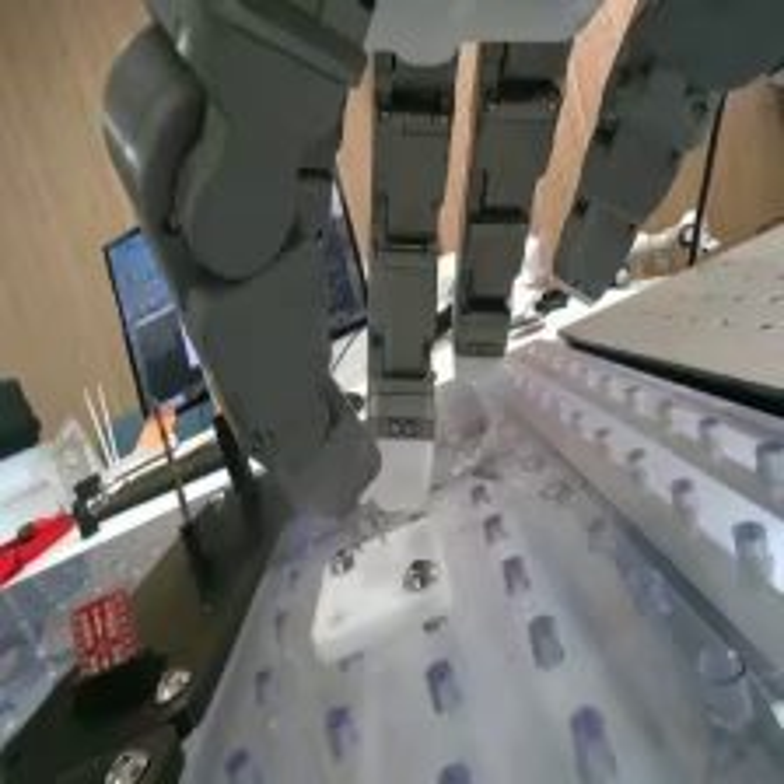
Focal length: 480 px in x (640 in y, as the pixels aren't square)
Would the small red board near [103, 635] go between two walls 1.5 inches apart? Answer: yes
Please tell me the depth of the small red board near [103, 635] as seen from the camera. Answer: about 14.7 centimetres
